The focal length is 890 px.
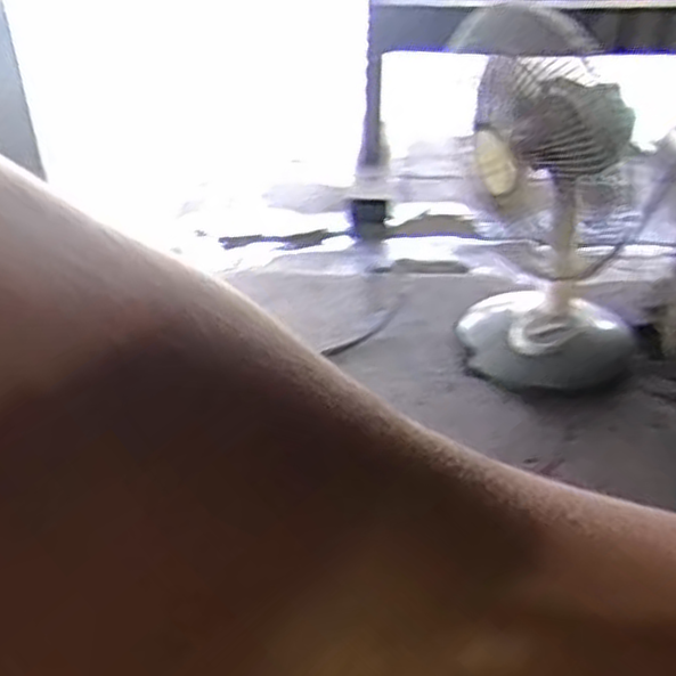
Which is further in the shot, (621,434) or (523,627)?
(621,434)

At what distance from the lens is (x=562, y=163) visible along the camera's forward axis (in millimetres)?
1379

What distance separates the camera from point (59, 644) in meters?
0.110

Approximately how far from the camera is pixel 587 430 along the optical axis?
4.869 ft

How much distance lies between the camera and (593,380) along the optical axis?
166.3cm

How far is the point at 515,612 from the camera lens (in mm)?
118

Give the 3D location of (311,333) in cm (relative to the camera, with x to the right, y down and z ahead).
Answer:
(-5.2, -0.9, 176.7)

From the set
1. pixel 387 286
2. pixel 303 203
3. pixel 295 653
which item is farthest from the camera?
pixel 303 203

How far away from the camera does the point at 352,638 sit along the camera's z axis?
118mm

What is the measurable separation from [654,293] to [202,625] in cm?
196.7

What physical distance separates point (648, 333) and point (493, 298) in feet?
1.029

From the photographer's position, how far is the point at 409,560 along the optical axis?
4.78 inches

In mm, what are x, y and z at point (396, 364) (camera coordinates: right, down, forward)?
(107, 49, 1643)

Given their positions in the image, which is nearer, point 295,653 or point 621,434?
point 295,653

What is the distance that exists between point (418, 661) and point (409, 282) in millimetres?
1770

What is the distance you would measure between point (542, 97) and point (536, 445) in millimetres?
569

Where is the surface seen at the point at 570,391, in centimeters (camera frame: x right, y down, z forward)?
(42.0, 9.7, 162.0)

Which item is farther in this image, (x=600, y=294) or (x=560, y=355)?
(x=600, y=294)

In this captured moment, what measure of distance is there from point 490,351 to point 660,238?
3.783 feet

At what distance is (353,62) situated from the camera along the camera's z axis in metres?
2.822

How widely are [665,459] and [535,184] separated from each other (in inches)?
18.99

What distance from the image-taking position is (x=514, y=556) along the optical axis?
0.406 feet

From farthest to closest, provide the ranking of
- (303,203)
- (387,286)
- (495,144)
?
(303,203) → (387,286) → (495,144)
